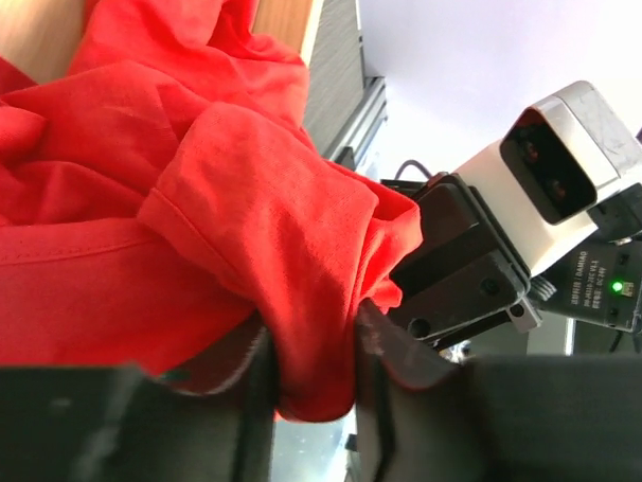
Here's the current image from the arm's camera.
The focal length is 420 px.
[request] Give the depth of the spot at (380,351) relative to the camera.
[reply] 87 mm
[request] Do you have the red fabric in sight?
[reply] yep
